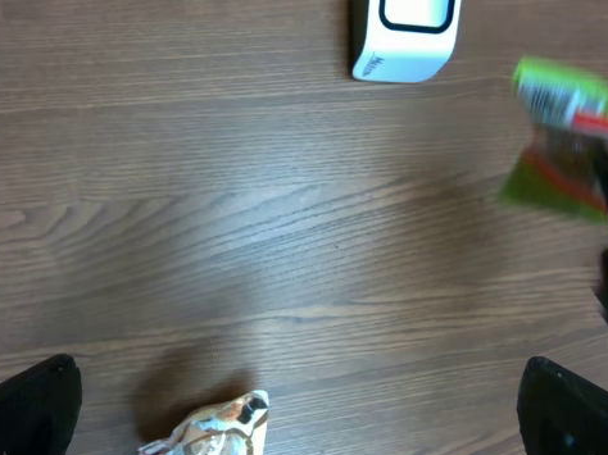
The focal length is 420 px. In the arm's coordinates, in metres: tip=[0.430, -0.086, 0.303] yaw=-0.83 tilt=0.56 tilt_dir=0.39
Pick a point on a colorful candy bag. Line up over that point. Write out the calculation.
Colorful candy bag: pixel (590, 122)
Going straight down, the gripper lands at: (224, 287)
Gap right in the picture ~ 0.208 m
Gap up in the picture ~ 0.113 m
Picture right, in the arm's axes = (cos(yaw), sin(yaw)) = (cos(-0.83), sin(-0.83)) = (0.675, -0.738)
Picture up, in the arm's axes = (-sin(yaw), cos(yaw)) = (0.738, 0.675)
Move = gap right * picture right + gap up * picture up = 0.208 * (0.675, -0.738) + 0.113 * (0.738, 0.675) = (0.224, -0.077) m
Goal = tip + move = (0.430, -0.086) + (0.224, -0.077) = (0.654, -0.163) m
Length of the move = sqrt(0.224**2 + (-0.077)**2) = 0.237 m
Lined up before the move (within 0.02 m)? 0.237 >= 0.02, so no
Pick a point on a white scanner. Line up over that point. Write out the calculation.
White scanner: pixel (404, 30)
Going straight down, the gripper lands at: (224, 287)
Gap right in the picture ~ 0.152 m
Gap up in the picture ~ 0.237 m
Picture right, in the arm's axes = (cos(yaw), sin(yaw)) = (cos(-0.83), sin(-0.83)) = (0.675, -0.738)
Picture up, in the arm's axes = (-sin(yaw), cos(yaw)) = (0.738, 0.675)
Move = gap right * picture right + gap up * picture up = 0.152 * (0.675, -0.738) + 0.237 * (0.738, 0.675) = (0.278, 0.048) m
Goal = tip + move = (0.430, -0.086) + (0.278, 0.048) = (0.708, -0.038) m
Length of the move = sqrt(0.278**2 + 0.048**2) = 0.282 m
Lined up before the move (within 0.02 m)? 0.282 >= 0.02, so no
